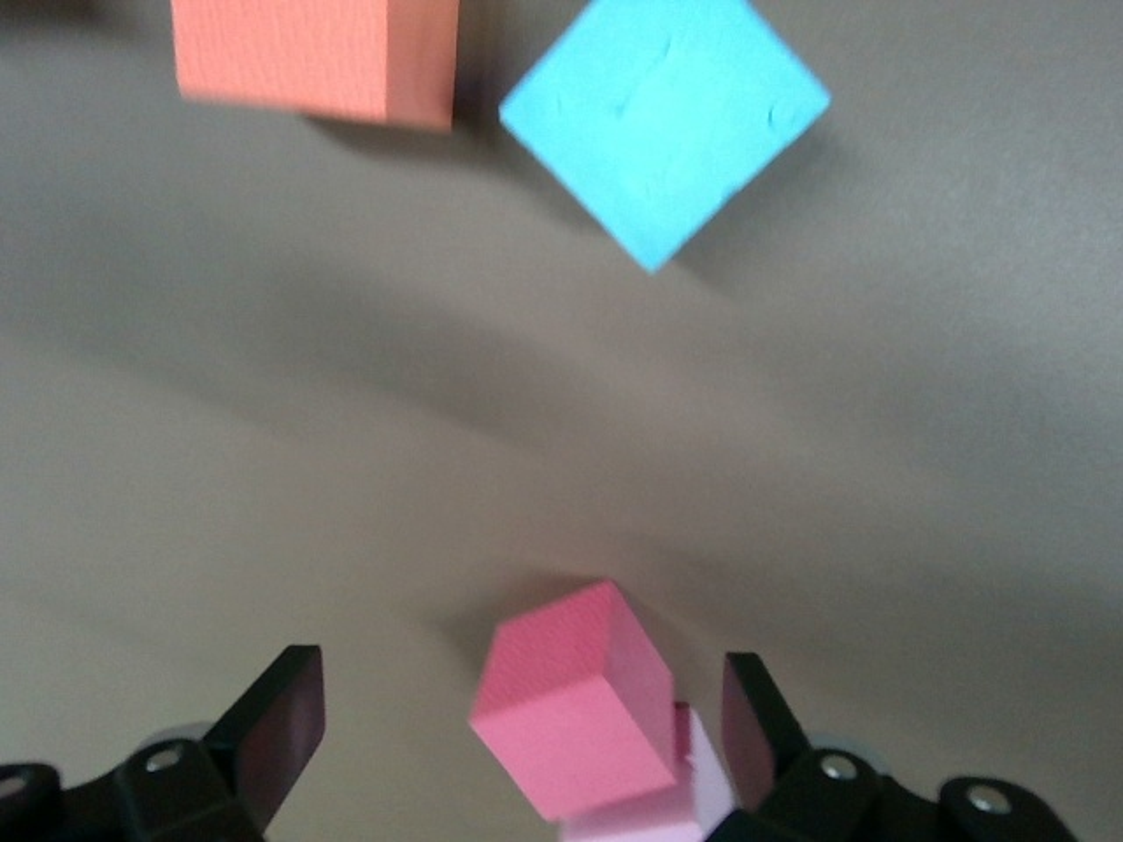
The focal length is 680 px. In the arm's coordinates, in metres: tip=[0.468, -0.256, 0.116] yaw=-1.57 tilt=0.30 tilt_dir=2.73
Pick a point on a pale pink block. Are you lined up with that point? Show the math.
Pale pink block: pixel (679, 814)
Spot straight below the gripper: (578, 471)
Error right in the picture ≈ 0.045 m
Error up in the picture ≈ -0.124 m
Picture right, in the arm's axes = (cos(yaw), sin(yaw)) = (cos(-1.57), sin(-1.57)) = (0.001, -1.000)
Picture up, in the arm's axes = (-sin(yaw), cos(yaw)) = (1.000, 0.001)
Move = error right * picture right + error up * picture up = 0.045 * (0.001, -1.000) + (-0.124) * (1.000, 0.001) = (-0.124, -0.045) m
Goal = tip + move = (0.468, -0.256) + (-0.124, -0.045) = (0.344, -0.301) m
Distance to move = sqrt((-0.124)^2 + (-0.045)^2) = 0.132 m
Lined up (within 0.02 m)? 0.132 >= 0.02, so no
